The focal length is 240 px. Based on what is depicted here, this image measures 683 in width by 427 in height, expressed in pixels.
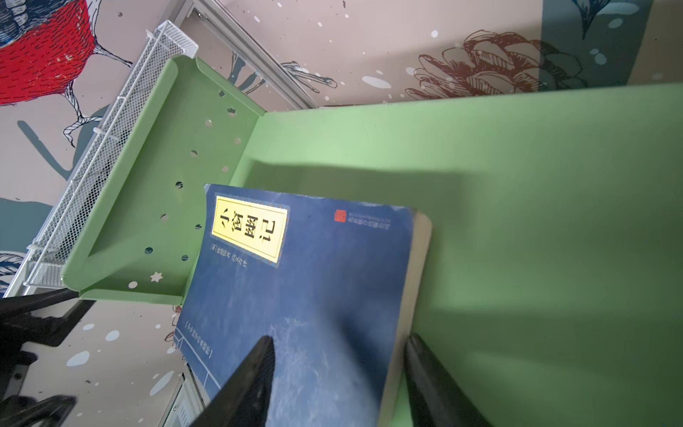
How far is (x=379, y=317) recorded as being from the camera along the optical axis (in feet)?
0.32

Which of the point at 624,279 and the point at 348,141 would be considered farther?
the point at 348,141

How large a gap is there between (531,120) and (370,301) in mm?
96

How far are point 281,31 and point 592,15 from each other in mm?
489

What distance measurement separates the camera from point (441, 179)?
0.11 m

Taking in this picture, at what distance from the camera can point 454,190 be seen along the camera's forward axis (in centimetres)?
10.8

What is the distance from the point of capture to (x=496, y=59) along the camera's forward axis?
34.9 cm

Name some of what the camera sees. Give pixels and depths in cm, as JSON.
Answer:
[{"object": "cover", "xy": [306, 266], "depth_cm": 12.8}]

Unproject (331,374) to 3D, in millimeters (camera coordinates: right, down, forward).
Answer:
(-4, 68, 105)

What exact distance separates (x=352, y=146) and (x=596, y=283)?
124mm

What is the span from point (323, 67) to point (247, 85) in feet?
0.68

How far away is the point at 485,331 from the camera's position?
0.09m

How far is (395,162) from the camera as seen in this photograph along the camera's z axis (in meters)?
0.13

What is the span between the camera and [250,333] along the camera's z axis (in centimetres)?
14.4

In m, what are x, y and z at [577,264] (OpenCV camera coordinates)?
(0.076, 0.017, 0.077)

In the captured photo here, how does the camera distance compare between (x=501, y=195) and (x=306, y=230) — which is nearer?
(x=501, y=195)

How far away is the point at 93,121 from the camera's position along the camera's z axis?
443 millimetres

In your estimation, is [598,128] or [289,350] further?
[289,350]
